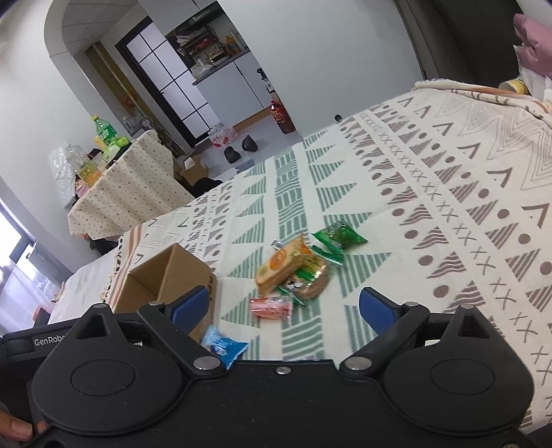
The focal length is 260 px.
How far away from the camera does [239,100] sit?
2.47 metres

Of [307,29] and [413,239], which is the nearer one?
[413,239]

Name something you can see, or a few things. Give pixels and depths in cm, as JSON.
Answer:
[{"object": "open cardboard box", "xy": [179, 272], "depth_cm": 33.6}, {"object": "pink packet", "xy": [270, 307], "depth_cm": 30.1}, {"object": "blue packet", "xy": [224, 344], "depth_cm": 29.0}, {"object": "orange cracker pack", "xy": [281, 264], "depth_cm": 32.2}]

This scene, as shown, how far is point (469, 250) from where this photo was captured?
9.00 inches

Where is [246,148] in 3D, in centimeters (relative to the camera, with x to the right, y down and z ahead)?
(-29.9, -63.4, 201.3)

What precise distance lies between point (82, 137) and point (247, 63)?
170.1 cm

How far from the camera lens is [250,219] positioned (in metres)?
0.51

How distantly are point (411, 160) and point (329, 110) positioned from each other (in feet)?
4.14

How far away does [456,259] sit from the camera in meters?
0.23

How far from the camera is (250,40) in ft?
3.84

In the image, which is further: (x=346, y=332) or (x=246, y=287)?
(x=246, y=287)

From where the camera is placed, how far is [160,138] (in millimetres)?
2894

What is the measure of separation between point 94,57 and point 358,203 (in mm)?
3747

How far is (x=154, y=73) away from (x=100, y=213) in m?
2.71

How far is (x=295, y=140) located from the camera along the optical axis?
1.78 meters

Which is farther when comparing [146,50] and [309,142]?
[146,50]

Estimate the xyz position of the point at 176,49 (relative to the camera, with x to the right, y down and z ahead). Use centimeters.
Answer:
(-128.5, -211.7, 235.0)

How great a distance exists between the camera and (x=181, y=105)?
113.73 inches
